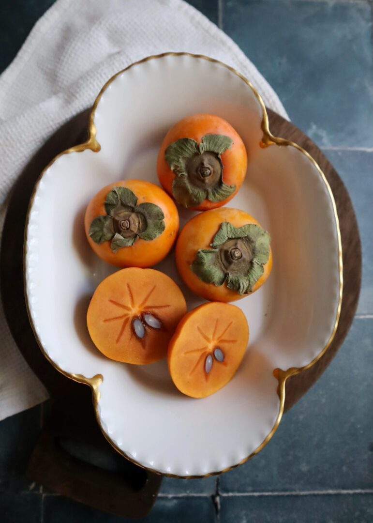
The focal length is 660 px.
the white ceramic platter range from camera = 19.2in
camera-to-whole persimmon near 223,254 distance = 17.1in
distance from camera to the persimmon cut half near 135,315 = 17.6in
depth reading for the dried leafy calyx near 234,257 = 16.8in
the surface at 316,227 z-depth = 18.2in
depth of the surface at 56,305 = 17.8in
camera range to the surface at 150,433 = 17.7in
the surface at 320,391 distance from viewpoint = 24.0in
